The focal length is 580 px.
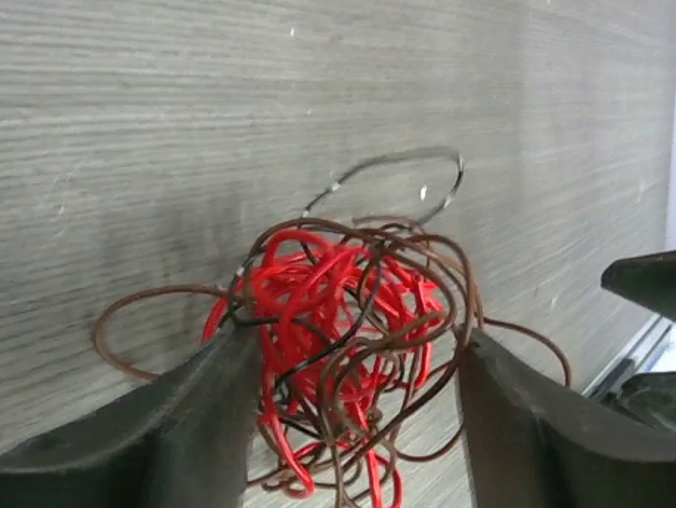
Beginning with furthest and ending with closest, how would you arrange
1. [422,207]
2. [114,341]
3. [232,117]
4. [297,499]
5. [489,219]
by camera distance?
[489,219] > [422,207] > [297,499] > [232,117] > [114,341]

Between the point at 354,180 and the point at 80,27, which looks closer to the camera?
the point at 80,27

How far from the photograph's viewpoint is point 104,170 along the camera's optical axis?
147mm

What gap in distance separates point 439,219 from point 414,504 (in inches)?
5.43

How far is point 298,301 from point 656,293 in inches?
7.16

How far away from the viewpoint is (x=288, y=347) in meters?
0.141

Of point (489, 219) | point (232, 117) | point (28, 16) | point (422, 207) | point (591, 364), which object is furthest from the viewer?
point (591, 364)

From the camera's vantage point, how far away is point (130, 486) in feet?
0.239

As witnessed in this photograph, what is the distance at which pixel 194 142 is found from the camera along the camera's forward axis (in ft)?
0.543

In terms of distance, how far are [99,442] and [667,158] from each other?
689 mm

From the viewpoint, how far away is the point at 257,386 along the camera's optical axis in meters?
0.148

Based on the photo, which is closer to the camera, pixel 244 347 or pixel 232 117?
pixel 244 347

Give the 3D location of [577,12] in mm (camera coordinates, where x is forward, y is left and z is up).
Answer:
(377, -159, 160)

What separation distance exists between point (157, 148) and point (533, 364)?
0.301 metres

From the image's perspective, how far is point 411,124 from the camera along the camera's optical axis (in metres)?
0.244

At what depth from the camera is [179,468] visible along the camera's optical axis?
0.299 ft

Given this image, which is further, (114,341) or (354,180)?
(354,180)

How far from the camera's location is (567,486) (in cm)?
7.2

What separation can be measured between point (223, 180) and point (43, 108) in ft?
0.173

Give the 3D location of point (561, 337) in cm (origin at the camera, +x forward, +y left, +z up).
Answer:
(41.1, -16.2, -6.1)

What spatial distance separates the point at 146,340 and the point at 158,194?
40 mm

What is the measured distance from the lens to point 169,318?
165 millimetres

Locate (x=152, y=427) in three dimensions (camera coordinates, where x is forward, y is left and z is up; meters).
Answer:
(0.083, 0.026, -0.025)
